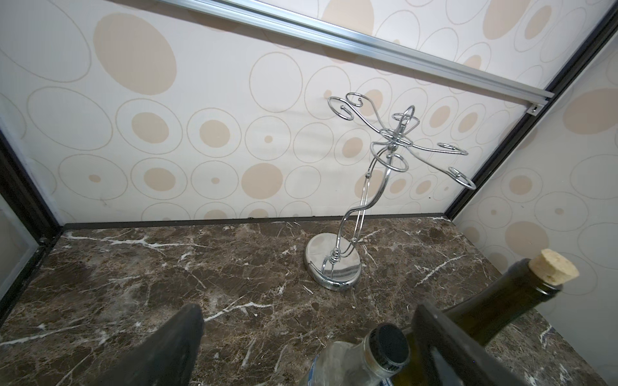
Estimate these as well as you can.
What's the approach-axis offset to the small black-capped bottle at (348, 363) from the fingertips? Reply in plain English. The approach-axis offset between the TCP and the small black-capped bottle at (348, 363) is 4.4 cm.
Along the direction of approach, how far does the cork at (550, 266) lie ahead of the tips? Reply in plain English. The approach depth from the fingertips to the cork at (550, 266) is about 5.4 cm.
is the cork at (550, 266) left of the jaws no
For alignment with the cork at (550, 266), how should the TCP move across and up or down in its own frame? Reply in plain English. To center the cork at (550, 266) on the tool axis, the gripper moves 17.6 cm to the right and 2.7 cm down.
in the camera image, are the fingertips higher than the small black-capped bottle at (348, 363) Yes.
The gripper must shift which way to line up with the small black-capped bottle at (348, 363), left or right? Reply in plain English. Compared with the jaws, the small black-capped bottle at (348, 363) is off to the right.
